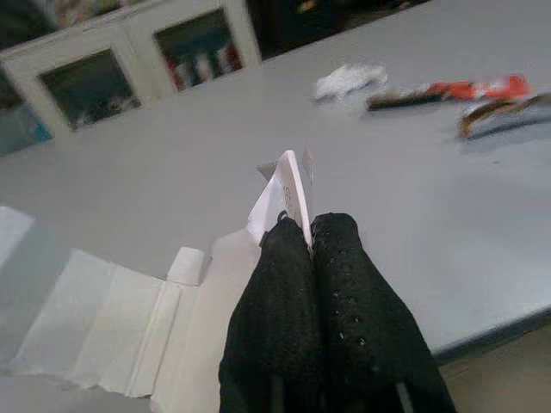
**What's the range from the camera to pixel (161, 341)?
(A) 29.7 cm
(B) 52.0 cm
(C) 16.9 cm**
(C) 16.9 cm

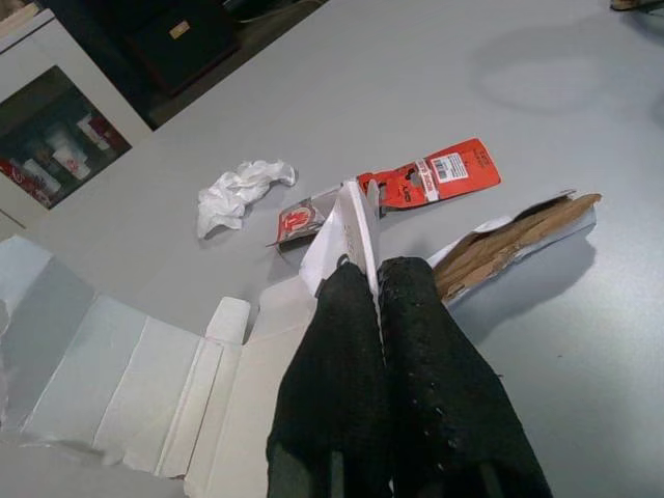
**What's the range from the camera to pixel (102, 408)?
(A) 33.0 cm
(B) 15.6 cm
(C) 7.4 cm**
(B) 15.6 cm

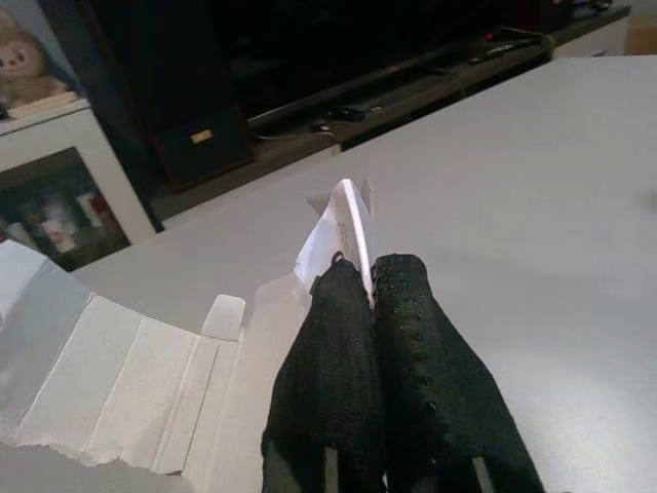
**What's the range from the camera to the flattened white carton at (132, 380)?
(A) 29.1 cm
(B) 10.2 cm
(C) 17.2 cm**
(C) 17.2 cm

